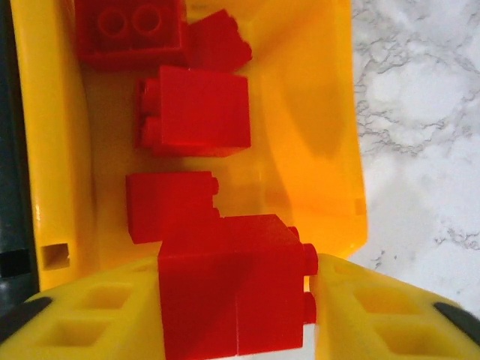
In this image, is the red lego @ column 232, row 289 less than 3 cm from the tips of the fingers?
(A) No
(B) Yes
(B)
